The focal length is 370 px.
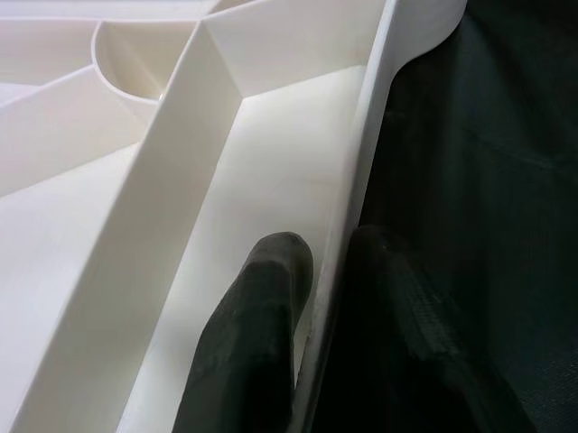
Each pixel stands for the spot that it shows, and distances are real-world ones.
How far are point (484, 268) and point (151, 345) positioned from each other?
107mm

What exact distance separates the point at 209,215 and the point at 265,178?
0.03 m

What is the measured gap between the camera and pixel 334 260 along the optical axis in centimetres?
7.5

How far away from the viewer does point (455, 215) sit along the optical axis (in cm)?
10.9

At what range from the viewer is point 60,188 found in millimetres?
178

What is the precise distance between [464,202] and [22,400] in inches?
4.95

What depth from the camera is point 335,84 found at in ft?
0.49

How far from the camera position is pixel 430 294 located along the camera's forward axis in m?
0.07

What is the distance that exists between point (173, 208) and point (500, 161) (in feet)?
0.35

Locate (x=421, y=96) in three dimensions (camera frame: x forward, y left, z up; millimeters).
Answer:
(138, -48, 45)

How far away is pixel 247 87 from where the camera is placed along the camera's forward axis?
159mm

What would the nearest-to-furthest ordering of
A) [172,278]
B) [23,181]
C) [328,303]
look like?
[328,303] → [172,278] → [23,181]

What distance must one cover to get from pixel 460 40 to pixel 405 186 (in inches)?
2.69

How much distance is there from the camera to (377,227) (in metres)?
0.08

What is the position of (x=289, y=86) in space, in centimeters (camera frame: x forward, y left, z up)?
(15.8, 0.2, 5.6)

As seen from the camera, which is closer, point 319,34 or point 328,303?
point 328,303

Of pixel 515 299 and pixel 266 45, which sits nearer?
pixel 515 299

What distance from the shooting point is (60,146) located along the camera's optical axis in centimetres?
17.1

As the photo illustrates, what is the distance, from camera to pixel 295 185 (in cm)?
13.6

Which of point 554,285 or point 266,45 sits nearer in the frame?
point 554,285

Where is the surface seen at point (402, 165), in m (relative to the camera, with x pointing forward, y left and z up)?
(0.125, -0.037, 0.017)

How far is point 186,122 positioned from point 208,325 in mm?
90

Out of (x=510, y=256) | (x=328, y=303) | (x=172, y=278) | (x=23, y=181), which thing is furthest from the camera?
(x=23, y=181)
